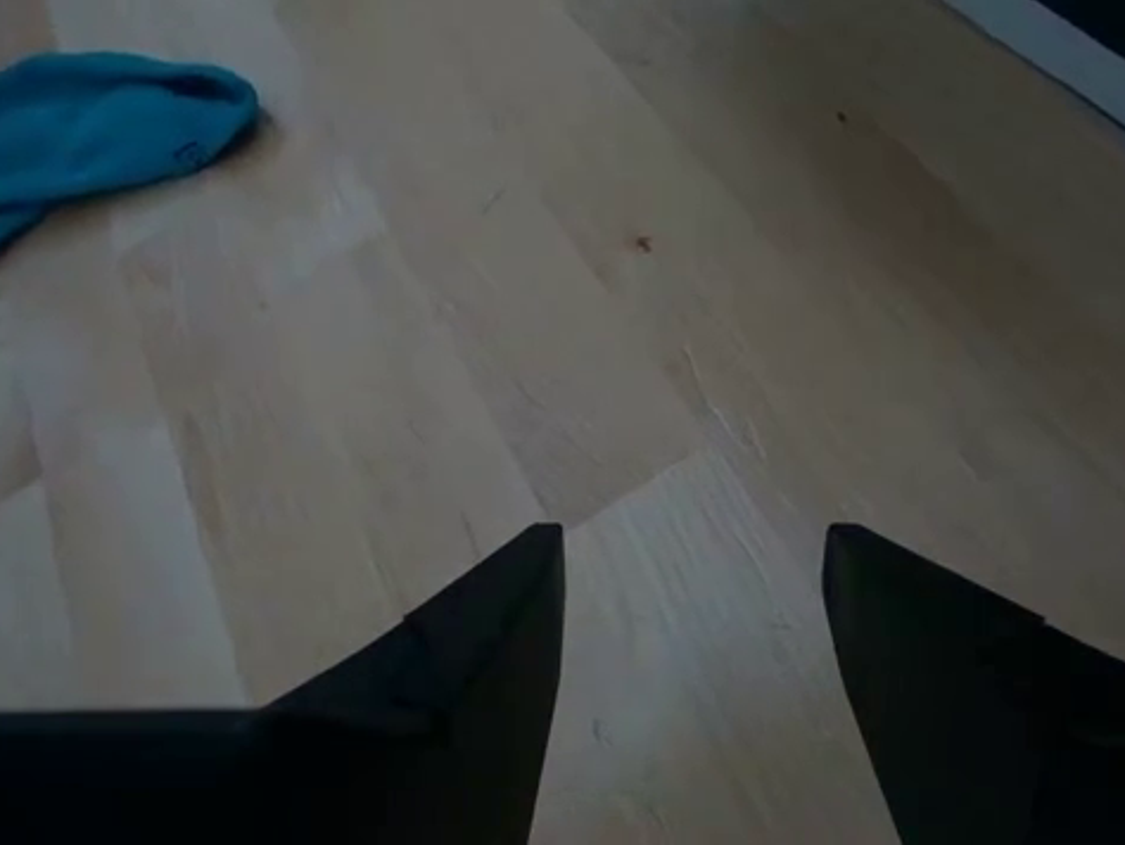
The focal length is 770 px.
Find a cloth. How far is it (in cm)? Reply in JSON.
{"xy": [79, 124], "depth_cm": 27.5}
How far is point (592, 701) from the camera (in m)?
0.171
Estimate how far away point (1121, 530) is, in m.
0.160
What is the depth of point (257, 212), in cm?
26.9
